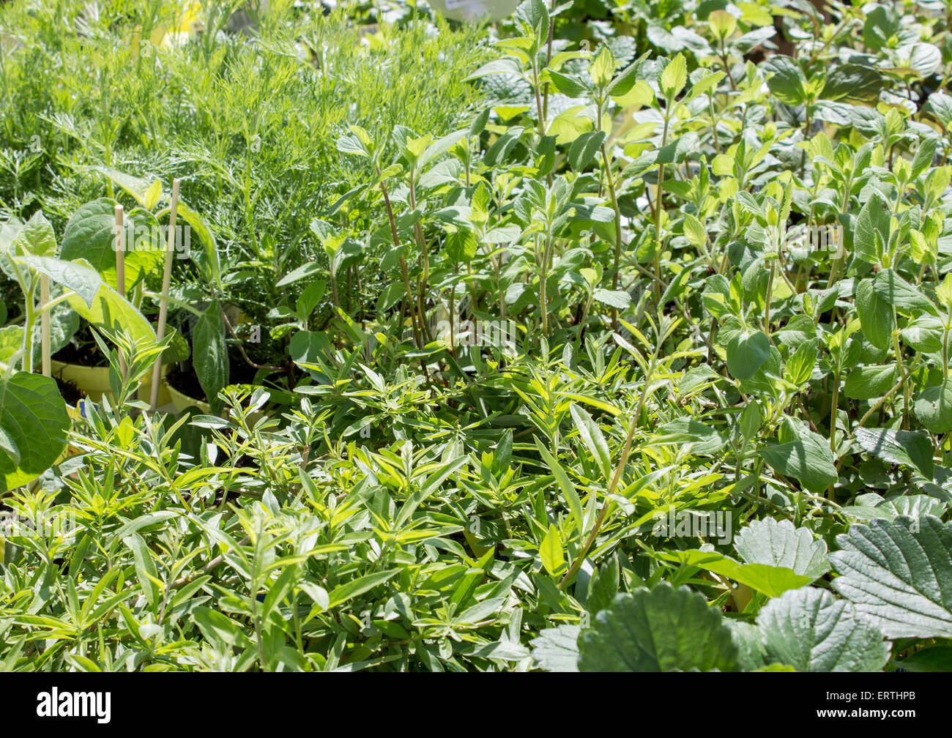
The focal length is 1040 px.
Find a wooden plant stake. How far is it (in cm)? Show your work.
Pixel: (165, 291)
Endpoints: (153, 411), (176, 179)
Size in pixels = √((176 − 153)² + (411 − 179)²) = 233 px
Actual size ≈ 13.6 cm
Distance = focal length × actual size ÷ size in pixels = 1040 × 13.6 ÷ 233 = 60.7 cm
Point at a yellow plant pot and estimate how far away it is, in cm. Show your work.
Pixel: (102, 381)
Endpoints: (53, 373), (168, 392)
Size in pixels = √((168 − 53)² + (392 − 373)²) = 117 px
Actual size ≈ 9.0 cm
Distance = focal length × actual size ÷ size in pixels = 1040 × 9.0 ÷ 117 = 80.0 cm
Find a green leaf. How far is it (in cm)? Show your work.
Pixel: (657, 633)
Endpoints: (579, 639), (729, 631)
Size in pixels = √((729 − 579)² + (639 − 631)²) = 150 px
Actual size ≈ 6.1 cm
Distance = focal length × actual size ÷ size in pixels = 1040 × 6.1 ÷ 150 = 42.3 cm
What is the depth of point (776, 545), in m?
0.493
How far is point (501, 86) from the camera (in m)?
0.964
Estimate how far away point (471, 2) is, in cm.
105.9
